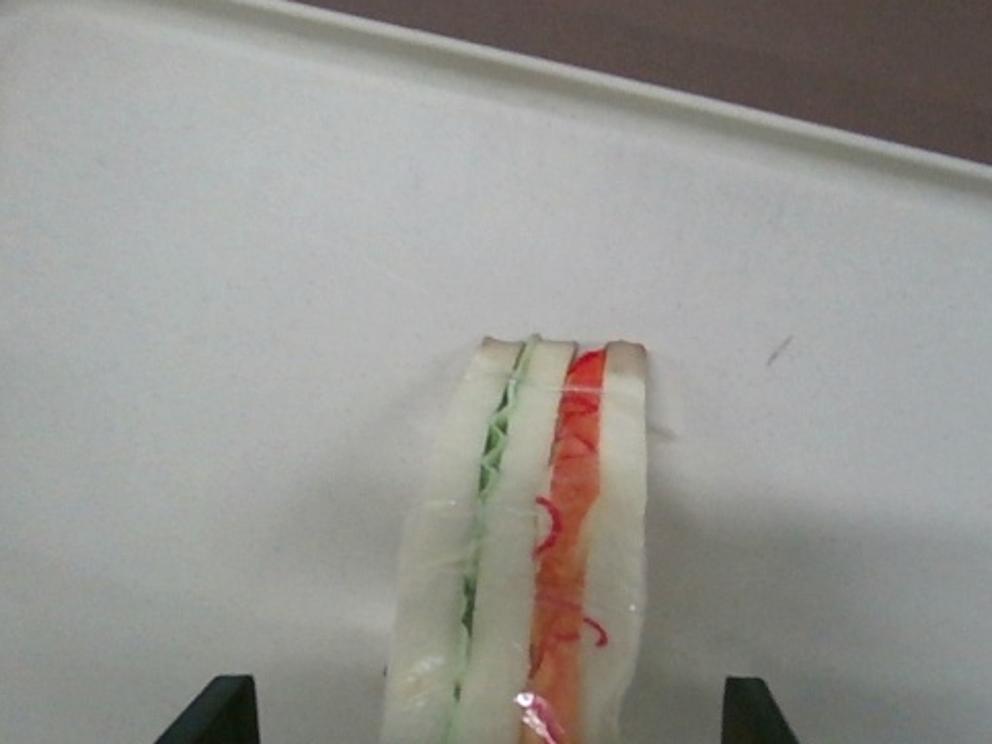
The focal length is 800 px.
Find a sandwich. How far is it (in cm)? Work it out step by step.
Location: (520, 631)
Opposite edges: (395, 624), (639, 636)
Size in the image = √((639 − 395)² + (636 − 624)²) = 244 px
Actual size ≈ 4.6 cm
Distance from the camera = focal length × actual size / size in the image = 800 × 4.6 / 244 = 15.1 cm
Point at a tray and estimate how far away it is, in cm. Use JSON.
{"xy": [204, 342], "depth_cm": 22.2}
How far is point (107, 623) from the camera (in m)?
0.228
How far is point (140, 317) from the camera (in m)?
0.221
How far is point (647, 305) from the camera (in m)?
0.222
